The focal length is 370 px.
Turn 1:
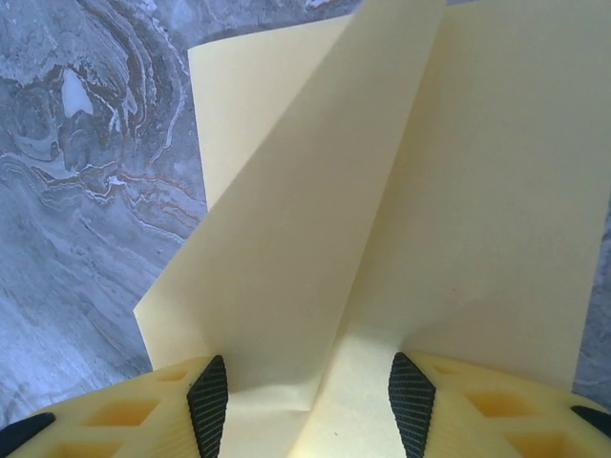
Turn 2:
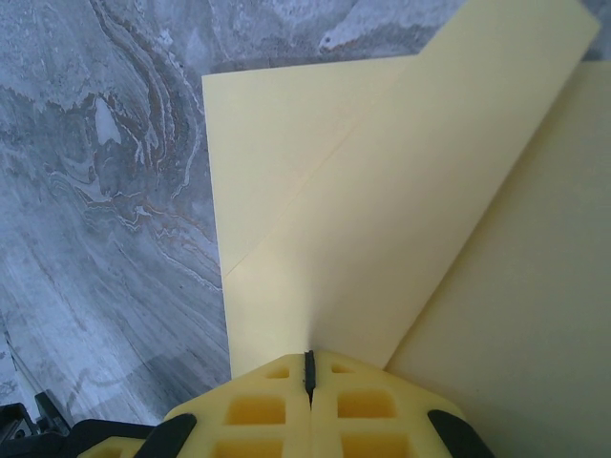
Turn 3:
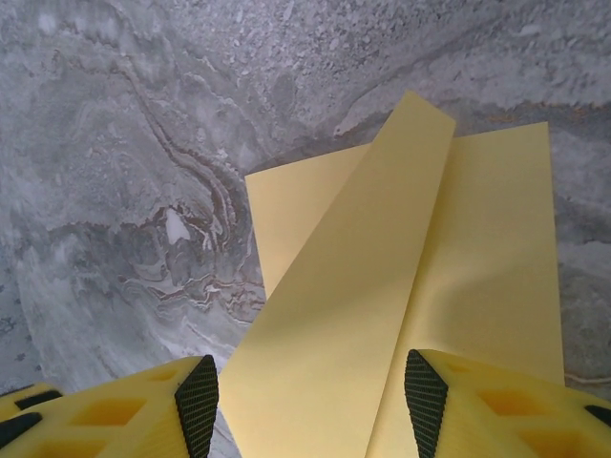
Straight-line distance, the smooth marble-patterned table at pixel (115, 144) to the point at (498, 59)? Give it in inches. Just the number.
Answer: 8
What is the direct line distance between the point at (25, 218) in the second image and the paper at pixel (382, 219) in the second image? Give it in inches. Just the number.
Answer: 12
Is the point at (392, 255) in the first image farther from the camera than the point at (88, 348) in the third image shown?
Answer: No.
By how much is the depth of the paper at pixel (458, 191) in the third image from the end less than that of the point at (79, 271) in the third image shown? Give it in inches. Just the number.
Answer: 9
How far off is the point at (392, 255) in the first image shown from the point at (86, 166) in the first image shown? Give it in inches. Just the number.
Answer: 5
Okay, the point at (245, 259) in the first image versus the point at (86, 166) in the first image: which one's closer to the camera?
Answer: point at (245, 259) in the first image
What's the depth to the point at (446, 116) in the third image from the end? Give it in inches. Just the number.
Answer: 3
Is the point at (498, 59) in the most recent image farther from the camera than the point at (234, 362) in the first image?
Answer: No.
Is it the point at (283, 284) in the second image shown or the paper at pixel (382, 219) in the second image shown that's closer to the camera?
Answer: paper at pixel (382, 219) in the second image shown
